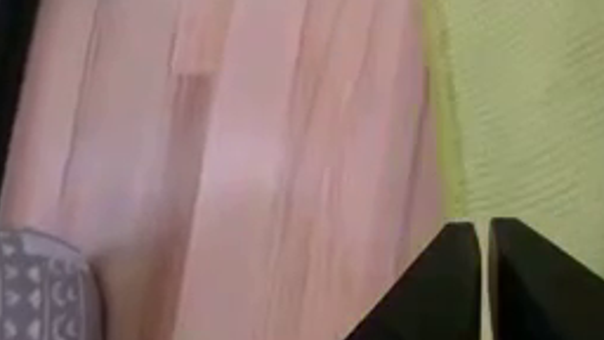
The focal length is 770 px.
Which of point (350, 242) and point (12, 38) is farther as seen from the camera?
point (12, 38)

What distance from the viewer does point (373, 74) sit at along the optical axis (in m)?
0.181

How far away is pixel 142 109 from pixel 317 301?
0.132m

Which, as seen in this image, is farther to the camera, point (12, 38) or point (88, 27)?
point (12, 38)

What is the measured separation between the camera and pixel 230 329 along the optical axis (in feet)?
0.734

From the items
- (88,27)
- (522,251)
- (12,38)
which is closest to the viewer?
(522,251)

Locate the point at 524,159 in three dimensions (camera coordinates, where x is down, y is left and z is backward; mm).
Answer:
(-2, -42, -141)

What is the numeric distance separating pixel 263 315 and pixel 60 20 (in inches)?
9.61

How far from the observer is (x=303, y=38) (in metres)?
0.209

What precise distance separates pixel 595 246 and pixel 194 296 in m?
0.144

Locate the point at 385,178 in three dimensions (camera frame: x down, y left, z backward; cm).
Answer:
(0.2, -2.0, -17.4)

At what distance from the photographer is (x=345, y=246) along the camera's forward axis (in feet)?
0.601

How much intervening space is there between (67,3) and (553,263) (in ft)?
1.138

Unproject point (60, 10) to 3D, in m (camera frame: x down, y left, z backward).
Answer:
(-0.080, 0.119, -0.398)

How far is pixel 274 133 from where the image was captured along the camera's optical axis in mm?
215

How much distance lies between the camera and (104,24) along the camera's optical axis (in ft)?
1.115

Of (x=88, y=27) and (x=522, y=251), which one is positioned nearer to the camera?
(x=522, y=251)

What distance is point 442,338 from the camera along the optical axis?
0.228 feet

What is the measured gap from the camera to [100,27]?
34.5 cm

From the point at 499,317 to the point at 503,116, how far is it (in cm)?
6.5

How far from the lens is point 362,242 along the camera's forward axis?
7.02 inches

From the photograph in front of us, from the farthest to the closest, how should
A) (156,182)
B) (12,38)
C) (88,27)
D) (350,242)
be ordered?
(12,38), (88,27), (156,182), (350,242)

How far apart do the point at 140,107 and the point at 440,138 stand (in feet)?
0.533
